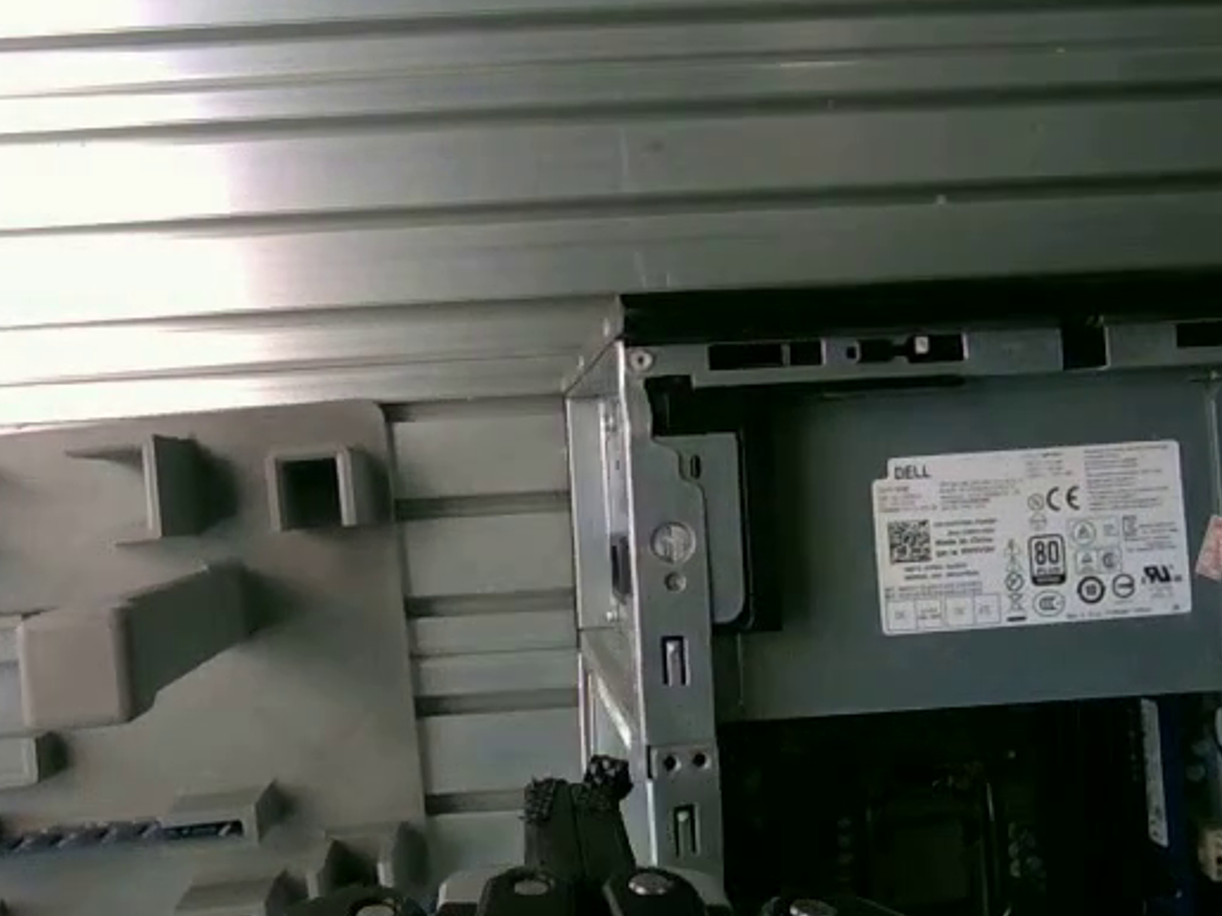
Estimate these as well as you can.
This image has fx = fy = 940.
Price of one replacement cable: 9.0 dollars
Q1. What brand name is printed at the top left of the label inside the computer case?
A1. DELL

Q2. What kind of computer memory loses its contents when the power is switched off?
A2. Volatile memory, such as RAM

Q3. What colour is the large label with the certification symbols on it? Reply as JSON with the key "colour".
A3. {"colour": "white"}

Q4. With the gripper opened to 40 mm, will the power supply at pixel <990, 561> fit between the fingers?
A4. no

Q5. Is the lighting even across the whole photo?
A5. No, there is a bright glare at the upper left while the lower right is quite dark.

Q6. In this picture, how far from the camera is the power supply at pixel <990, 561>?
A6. 227 mm

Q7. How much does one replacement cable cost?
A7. One replacement cable costs 9.0 dollars.

